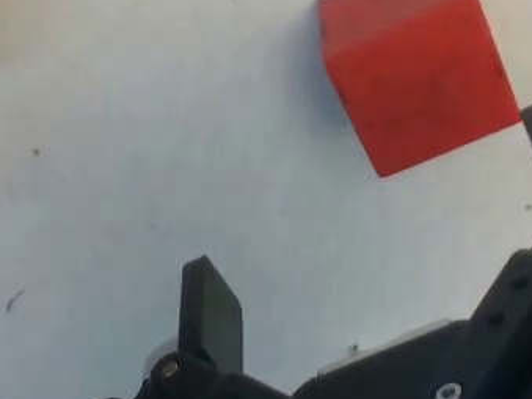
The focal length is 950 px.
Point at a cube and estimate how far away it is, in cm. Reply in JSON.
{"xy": [422, 55], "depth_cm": 29.2}
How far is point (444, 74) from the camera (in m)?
0.296
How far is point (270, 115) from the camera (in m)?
0.365
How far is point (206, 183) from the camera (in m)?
0.386
